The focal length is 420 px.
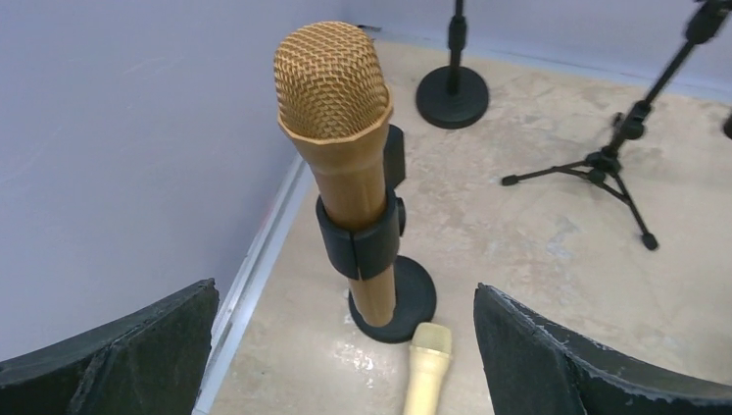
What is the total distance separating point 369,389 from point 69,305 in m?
0.320

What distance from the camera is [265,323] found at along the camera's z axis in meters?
0.539

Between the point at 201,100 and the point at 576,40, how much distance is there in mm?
533

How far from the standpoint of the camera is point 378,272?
0.243 meters

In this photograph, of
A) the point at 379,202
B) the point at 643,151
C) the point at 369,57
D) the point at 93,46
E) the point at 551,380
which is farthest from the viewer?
the point at 643,151

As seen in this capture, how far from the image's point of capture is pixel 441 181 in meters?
0.589

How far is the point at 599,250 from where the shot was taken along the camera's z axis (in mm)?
520

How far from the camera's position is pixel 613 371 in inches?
2.93

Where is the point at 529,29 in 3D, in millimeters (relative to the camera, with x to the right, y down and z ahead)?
(246, -266, 636)

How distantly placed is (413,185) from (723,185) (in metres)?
0.399

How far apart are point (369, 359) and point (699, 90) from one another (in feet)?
1.947

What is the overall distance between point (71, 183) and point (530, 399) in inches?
14.87

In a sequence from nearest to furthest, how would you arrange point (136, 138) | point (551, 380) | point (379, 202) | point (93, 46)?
1. point (551, 380)
2. point (379, 202)
3. point (93, 46)
4. point (136, 138)

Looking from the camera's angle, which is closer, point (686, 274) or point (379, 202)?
point (379, 202)

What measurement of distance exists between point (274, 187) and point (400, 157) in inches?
15.82

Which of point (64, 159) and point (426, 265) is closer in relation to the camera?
point (64, 159)

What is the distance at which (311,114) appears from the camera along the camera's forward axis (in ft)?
0.520

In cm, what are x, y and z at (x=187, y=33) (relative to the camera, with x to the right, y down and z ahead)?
(-17.5, -17.0, 41.8)

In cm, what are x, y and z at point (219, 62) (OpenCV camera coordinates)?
(-16.3, -16.0, 47.1)

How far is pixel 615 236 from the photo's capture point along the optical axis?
52.4cm

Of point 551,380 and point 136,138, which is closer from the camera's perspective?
point 551,380

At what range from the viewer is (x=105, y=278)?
15.72 inches

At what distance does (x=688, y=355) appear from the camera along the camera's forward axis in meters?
0.458
